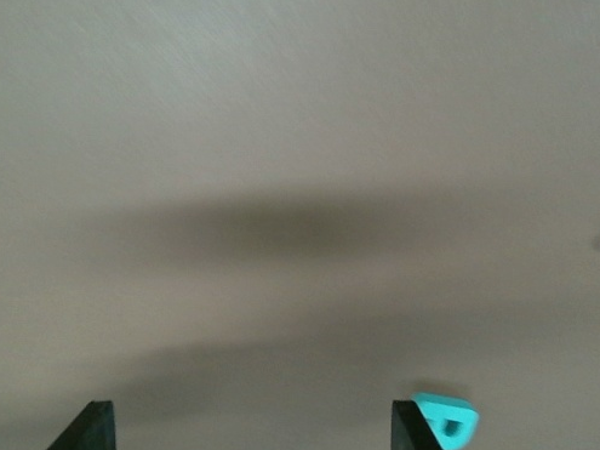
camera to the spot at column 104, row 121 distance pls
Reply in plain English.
The spot at column 104, row 121 is at a depth of 19.1 cm.
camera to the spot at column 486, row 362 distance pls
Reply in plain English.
The spot at column 486, row 362 is at a depth of 23.4 cm.
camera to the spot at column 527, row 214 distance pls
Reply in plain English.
The spot at column 527, row 214 is at a depth of 22.1 cm.
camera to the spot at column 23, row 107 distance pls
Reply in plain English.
The spot at column 23, row 107 is at a depth of 18.6 cm.
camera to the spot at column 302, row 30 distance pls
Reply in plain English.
The spot at column 302, row 30 is at a depth of 19.3 cm.
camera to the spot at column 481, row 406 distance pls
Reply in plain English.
The spot at column 481, row 406 is at a depth of 23.9 cm.
